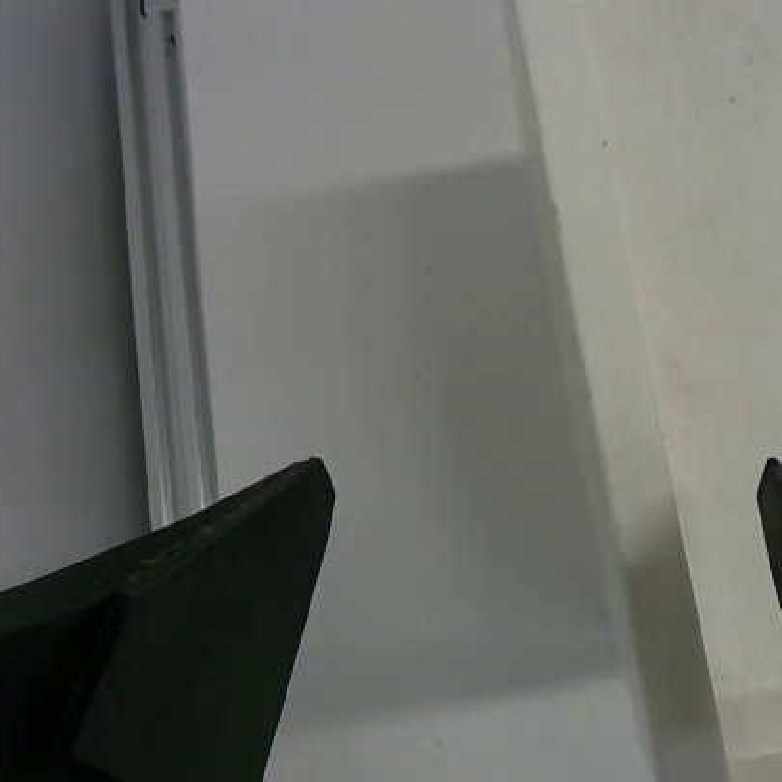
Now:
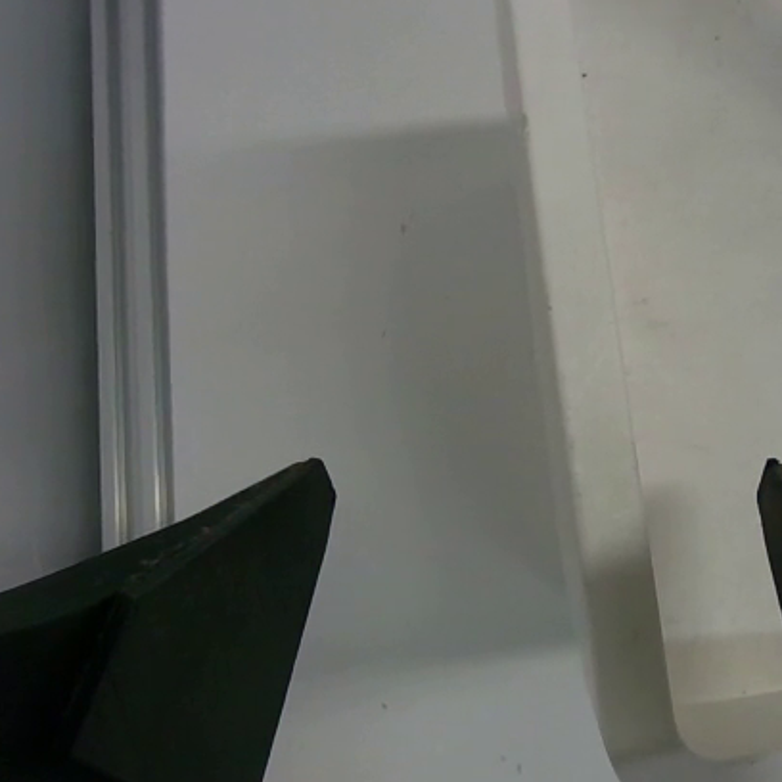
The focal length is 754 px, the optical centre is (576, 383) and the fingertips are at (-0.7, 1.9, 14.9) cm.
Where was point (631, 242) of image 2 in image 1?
[663, 308]
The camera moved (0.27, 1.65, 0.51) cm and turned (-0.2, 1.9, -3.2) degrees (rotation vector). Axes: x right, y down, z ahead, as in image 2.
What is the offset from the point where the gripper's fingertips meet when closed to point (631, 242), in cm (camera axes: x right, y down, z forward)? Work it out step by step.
In image 1: (663, 308)
Lens distortion: small
With the camera's turn undone = (663, 308) rotated by (0.2, -1.9, 3.2) degrees = (642, 310)
Disparity in y = 310 - 242 = 68 px
Pixels from centre = 310 - 383 = -73 px
Depth = (focal length * move down - pixels from centre * move ahead) / disparity = (754 * 1.65 - (-73) * 0.51) / 68 = (1244.1 - (-37.23)) / 68 = 1281.33 / 68 = 18.8 cm
Right of the camera = (x - centre x) * depth / focal length = (631 - 576) * 18.8 / 754 = 1.4 cm
Down from the camera = (y - centre y) * depth / focal length = (242 - 383) * 18.8 / 754 = -3.5 cm
Offset = (right, down, depth) - fingertips = (1.4, -3.5, 18.8) - (-0.7, 1.9, 14.9) = (2.1, -5.4, 3.9) cm
Between the fingers? no
